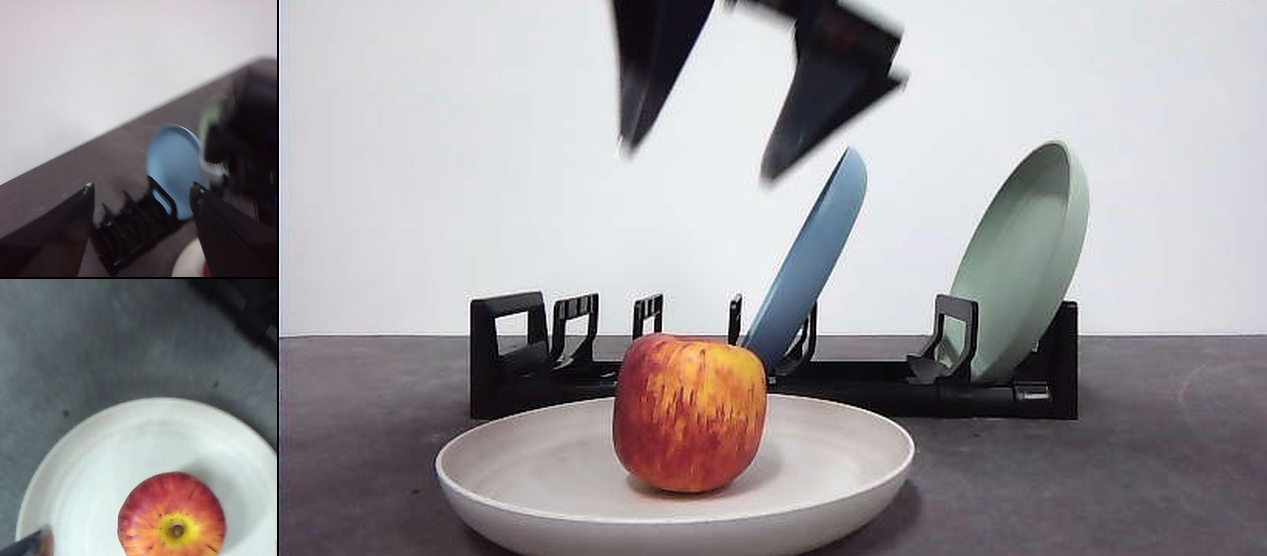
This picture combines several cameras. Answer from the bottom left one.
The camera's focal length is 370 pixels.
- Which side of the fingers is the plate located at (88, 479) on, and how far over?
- 59 mm to the left
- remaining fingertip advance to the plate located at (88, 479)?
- 138 mm
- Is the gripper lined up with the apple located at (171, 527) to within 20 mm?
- no
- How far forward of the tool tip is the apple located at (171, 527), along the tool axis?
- 71 mm
